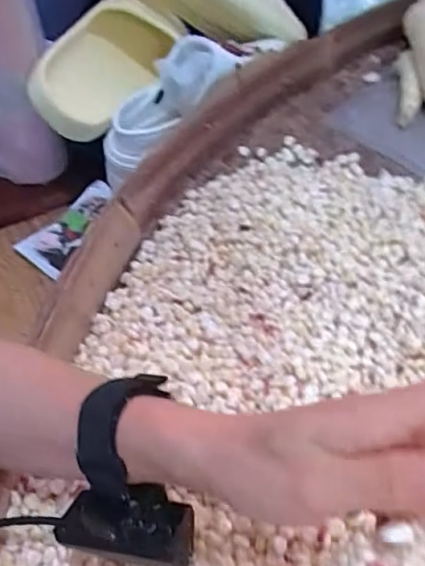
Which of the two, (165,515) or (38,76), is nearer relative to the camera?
(165,515)

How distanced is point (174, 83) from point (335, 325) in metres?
0.304

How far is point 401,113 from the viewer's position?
1.895 ft

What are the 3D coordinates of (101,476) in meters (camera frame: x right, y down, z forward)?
(-0.055, 0.096, 0.271)

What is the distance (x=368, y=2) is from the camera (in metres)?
0.667

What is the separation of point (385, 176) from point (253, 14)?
0.223 meters

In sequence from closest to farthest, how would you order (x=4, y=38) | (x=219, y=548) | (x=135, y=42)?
(x=219, y=548) < (x=4, y=38) < (x=135, y=42)

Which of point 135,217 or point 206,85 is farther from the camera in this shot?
point 206,85

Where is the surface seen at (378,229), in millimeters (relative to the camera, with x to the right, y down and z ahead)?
(136, -42, 487)

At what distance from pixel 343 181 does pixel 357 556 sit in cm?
39.2

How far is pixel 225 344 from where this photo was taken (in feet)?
1.413

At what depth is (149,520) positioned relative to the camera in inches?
10.68

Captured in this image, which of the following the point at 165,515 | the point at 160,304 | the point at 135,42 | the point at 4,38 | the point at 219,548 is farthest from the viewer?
the point at 135,42

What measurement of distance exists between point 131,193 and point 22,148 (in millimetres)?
167

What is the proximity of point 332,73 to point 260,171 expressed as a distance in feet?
0.564

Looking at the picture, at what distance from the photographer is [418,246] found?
0.466 meters

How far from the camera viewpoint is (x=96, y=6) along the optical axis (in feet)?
1.995

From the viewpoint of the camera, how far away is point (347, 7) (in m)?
0.666

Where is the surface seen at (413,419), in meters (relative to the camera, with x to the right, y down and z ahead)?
(0.072, 0.049, 0.200)

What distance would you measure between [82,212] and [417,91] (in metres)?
0.336

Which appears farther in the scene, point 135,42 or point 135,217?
point 135,42

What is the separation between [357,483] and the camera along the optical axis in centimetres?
19.2

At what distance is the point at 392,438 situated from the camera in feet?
0.655
